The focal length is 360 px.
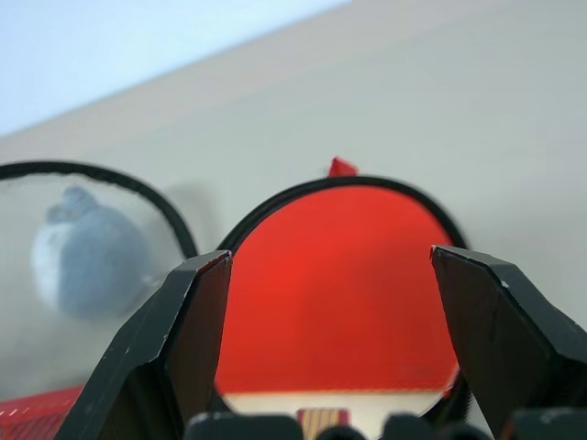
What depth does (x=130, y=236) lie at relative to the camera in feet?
0.740

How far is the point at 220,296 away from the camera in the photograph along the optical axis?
0.295 feet

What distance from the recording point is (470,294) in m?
0.082

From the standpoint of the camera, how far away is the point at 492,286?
73mm

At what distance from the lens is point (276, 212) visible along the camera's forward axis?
0.791 feet

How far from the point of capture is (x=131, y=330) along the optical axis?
0.064 meters

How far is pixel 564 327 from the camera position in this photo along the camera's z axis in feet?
0.204

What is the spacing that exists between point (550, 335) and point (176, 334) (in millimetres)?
64

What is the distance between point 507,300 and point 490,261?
1.2cm

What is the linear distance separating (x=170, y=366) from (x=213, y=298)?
2.3 cm

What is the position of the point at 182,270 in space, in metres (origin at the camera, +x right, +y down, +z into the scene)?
(-0.023, 0.011, 0.078)

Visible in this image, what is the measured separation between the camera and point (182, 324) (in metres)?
0.065

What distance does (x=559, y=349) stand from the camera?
5.9 cm

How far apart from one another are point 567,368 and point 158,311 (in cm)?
7.1

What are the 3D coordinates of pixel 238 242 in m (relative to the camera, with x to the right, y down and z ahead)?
(-0.033, 0.015, 0.235)

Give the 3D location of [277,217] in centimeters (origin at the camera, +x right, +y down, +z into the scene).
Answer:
(-0.7, -0.1, 23.7)
